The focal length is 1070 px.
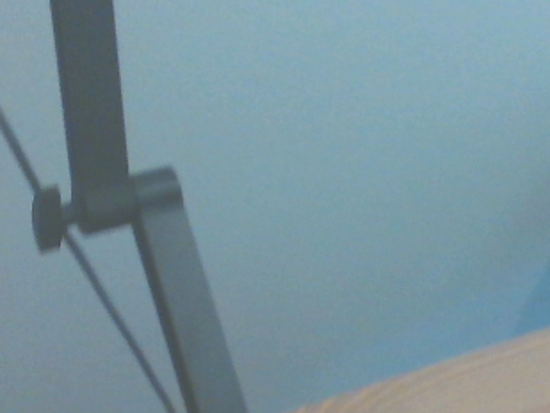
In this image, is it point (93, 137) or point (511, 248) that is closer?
point (93, 137)

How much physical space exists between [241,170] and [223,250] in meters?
0.072

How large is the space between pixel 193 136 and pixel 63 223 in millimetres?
240

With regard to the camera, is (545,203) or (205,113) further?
(545,203)

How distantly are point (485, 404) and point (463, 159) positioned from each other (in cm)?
41.9

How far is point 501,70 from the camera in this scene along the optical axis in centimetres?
82.9

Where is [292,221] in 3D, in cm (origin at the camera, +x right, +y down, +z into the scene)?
(1.4, 1.2, 82.3)

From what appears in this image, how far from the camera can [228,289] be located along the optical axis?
2.741 feet

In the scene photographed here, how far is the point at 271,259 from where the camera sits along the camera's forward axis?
0.838 metres

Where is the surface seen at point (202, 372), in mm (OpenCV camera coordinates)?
(-35, 79, 509)

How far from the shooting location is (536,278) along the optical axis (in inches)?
40.07

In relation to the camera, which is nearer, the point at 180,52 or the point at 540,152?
the point at 180,52

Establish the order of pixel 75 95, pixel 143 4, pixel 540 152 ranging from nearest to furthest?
pixel 75 95 < pixel 143 4 < pixel 540 152

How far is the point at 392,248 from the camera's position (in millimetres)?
898

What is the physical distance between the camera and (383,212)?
86.6 cm

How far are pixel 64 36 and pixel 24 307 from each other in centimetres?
32.4

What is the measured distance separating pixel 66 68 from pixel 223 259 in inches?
14.05

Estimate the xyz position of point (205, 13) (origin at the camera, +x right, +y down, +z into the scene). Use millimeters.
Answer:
(-43, -121, 677)

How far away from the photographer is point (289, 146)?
0.776 meters

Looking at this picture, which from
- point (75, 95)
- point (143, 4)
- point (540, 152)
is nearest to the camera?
point (75, 95)

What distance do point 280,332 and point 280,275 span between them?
65 millimetres

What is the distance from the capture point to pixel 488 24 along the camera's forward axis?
793 millimetres

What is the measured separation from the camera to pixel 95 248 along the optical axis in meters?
0.740
